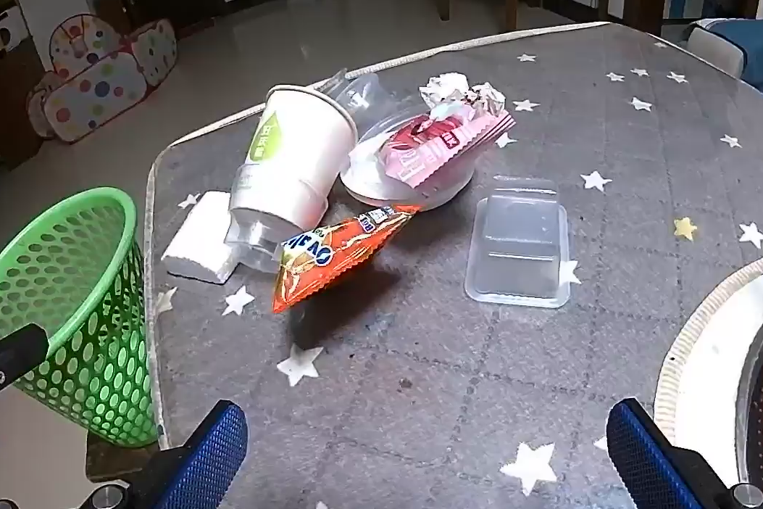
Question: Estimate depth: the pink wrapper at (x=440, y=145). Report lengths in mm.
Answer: 223 mm

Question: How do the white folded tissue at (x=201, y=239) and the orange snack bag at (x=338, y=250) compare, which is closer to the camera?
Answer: The orange snack bag

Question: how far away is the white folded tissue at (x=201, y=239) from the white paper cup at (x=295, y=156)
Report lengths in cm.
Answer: 8.8 cm

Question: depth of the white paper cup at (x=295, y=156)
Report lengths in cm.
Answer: 25.2 cm

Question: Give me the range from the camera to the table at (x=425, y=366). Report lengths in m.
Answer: 0.226 m

